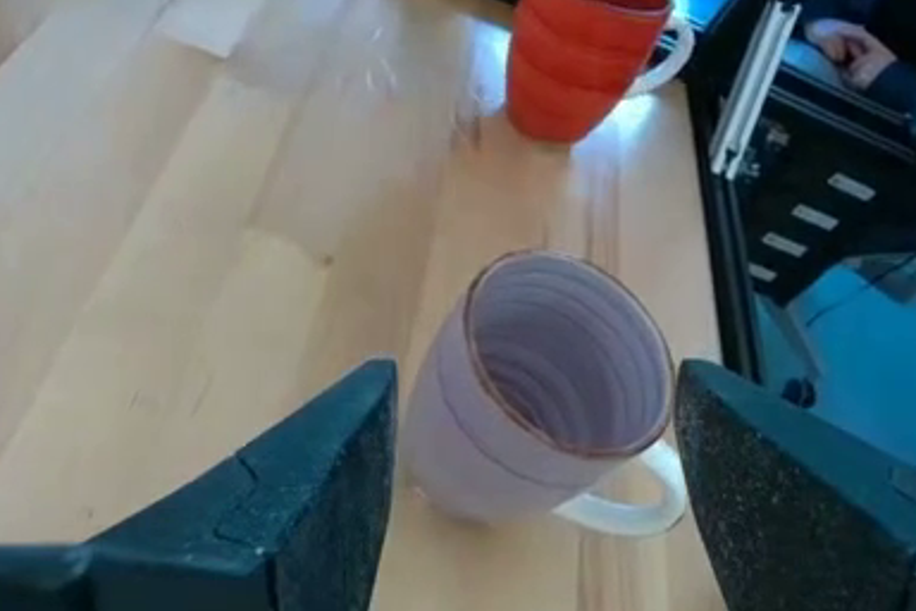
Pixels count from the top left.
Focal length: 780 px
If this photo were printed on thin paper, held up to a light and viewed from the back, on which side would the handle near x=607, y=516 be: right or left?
left
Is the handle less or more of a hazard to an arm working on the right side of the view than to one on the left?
more
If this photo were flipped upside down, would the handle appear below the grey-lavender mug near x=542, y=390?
no
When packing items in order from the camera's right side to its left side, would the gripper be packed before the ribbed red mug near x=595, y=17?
no
